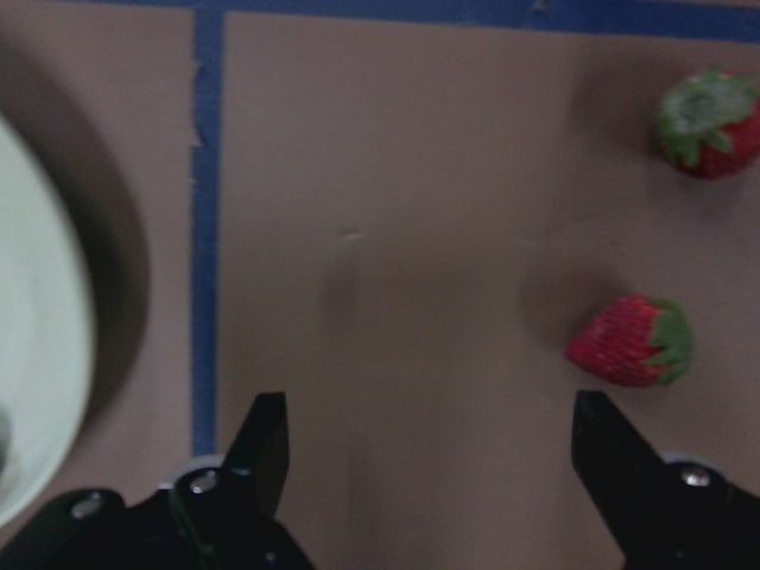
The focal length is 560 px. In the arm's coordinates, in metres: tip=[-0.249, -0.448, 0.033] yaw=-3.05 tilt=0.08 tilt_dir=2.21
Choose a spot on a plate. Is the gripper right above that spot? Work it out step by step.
Plate: pixel (45, 299)
Spot straight below the gripper: (418, 353)
Error right in the image ~ -0.125 m
Error up in the image ~ 0.028 m
Image right, in the arm's axes = (cos(yaw), sin(yaw)) = (cos(-3.05), sin(-3.05)) = (-0.996, -0.091)
Image up, in the arm's axes = (-sin(yaw), cos(yaw)) = (0.091, -0.996)
Move = error right * image right + error up * image up = -0.125 * (-0.996, -0.091) + 0.028 * (0.091, -0.996) = (0.127, -0.017) m
Goal = tip + move = (-0.249, -0.448) + (0.127, -0.017) = (-0.122, -0.465) m
Length of the move = sqrt(0.127**2 + (-0.017)**2) = 0.128 m
Lined up (within 0.02 m)? 0.128 >= 0.02, so no
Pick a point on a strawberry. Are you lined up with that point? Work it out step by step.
Strawberry: pixel (637, 344)
Spot straight below the gripper: (418, 353)
Error right in the image ~ 0.066 m
Error up in the image ~ 0.013 m
Image right, in the arm's axes = (cos(yaw), sin(yaw)) = (cos(-3.05), sin(-3.05)) = (-0.996, -0.091)
Image up, in the arm's axes = (-sin(yaw), cos(yaw)) = (0.091, -0.996)
Move = error right * image right + error up * image up = 0.066 * (-0.996, -0.091) + 0.013 * (0.091, -0.996) = (-0.065, -0.019) m
Goal = tip + move = (-0.249, -0.448) + (-0.065, -0.019) = (-0.314, -0.467) m
Length of the move = sqrt((-0.065)**2 + (-0.019)**2) = 0.068 m
Lined up (within 0.02 m)? 0.068 >= 0.02, so no
